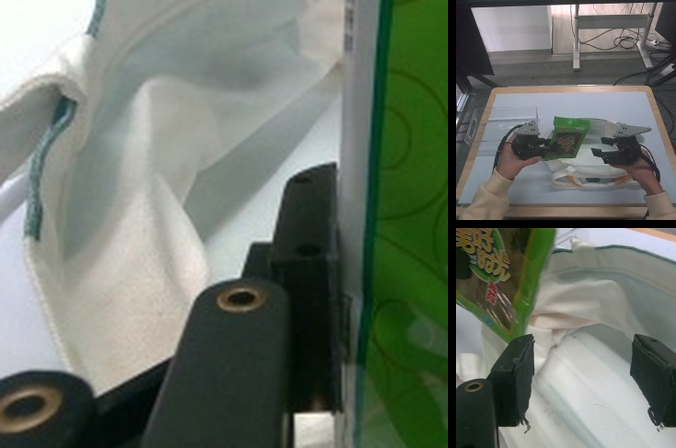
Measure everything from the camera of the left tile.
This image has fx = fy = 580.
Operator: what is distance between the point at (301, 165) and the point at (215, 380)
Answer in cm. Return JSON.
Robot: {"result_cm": 24.7}
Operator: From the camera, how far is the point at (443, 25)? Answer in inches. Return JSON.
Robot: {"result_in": 2.4}
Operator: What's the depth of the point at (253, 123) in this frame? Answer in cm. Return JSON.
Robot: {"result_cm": 27.4}
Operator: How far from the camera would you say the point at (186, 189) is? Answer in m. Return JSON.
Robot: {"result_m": 0.261}
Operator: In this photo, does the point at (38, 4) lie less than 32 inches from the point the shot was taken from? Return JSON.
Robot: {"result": true}
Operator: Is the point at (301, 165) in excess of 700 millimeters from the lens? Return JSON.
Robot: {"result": false}
